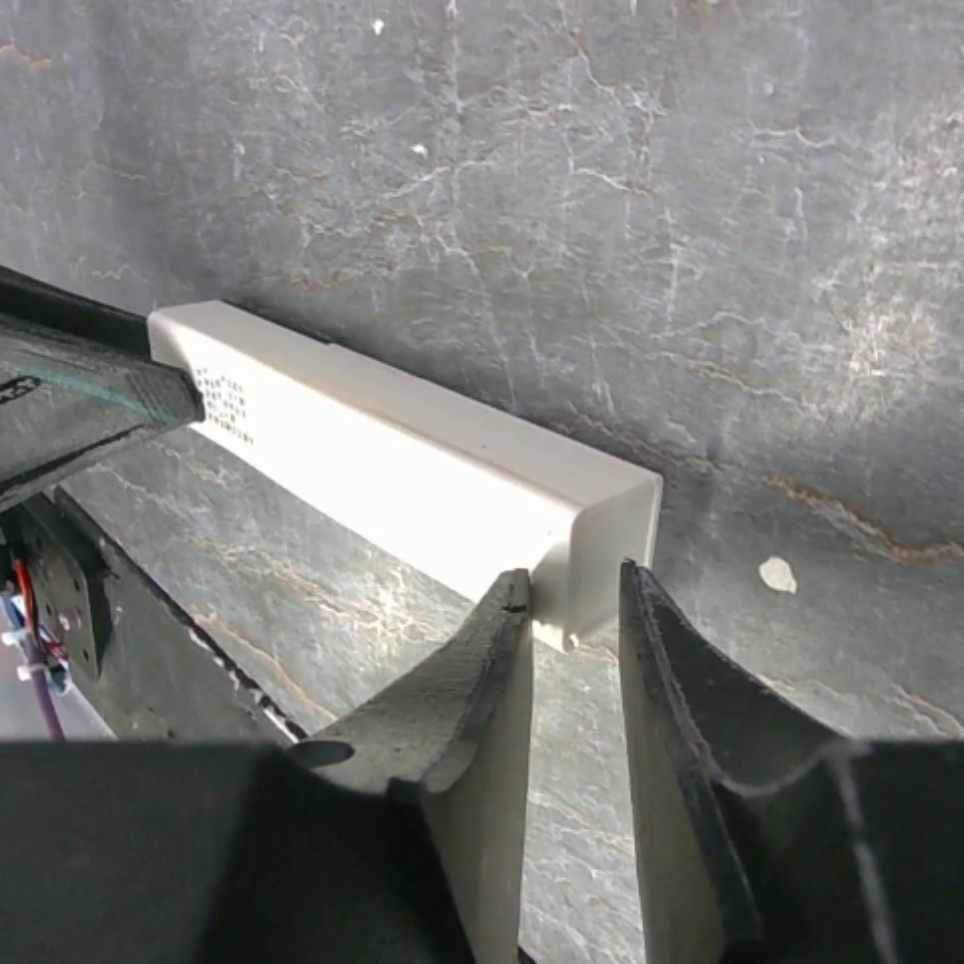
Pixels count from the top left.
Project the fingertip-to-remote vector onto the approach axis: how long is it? Around 2.9 cm to go.
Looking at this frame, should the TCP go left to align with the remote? Yes.
